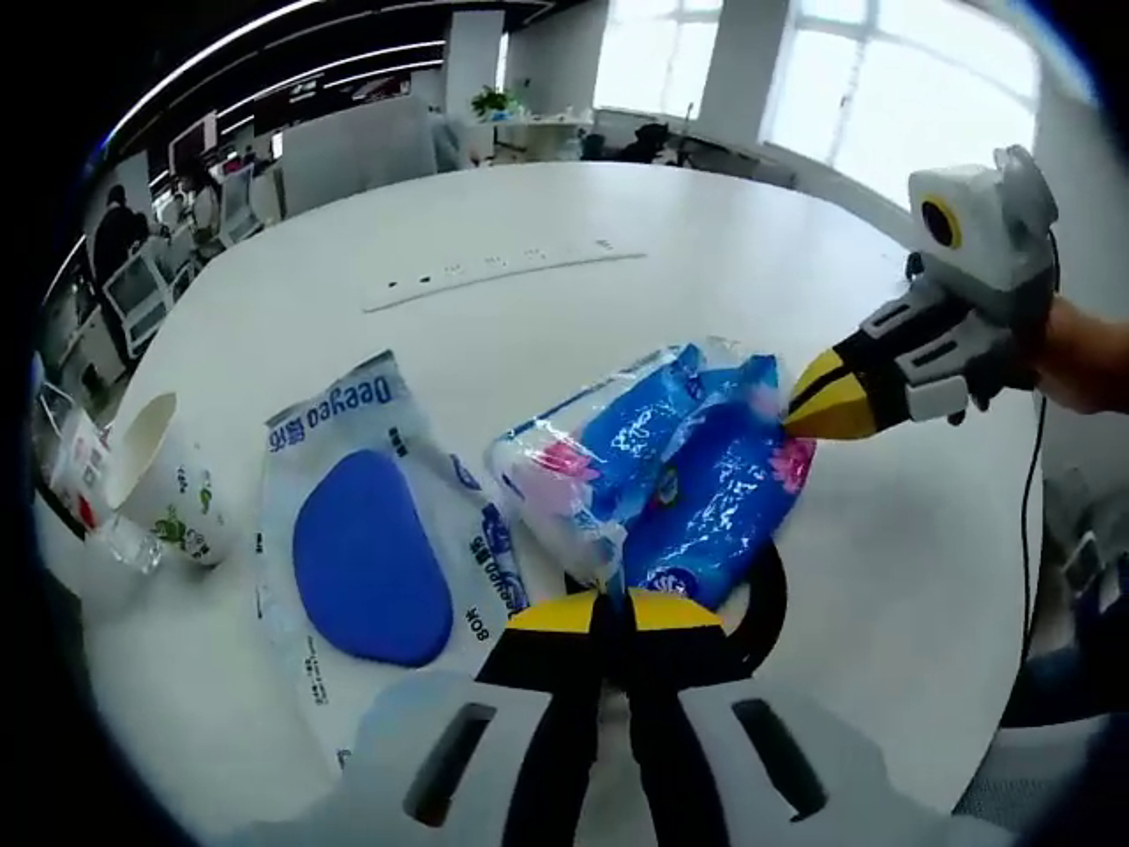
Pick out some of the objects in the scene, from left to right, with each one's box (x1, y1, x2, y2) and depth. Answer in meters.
blue and white packet: [256, 351, 527, 769]; 0.184 m
white power strip: [362, 238, 646, 312]; 0.282 m
blue and white packet: [487, 339, 815, 609]; 0.142 m
black tape roll: [564, 542, 787, 674]; 0.141 m

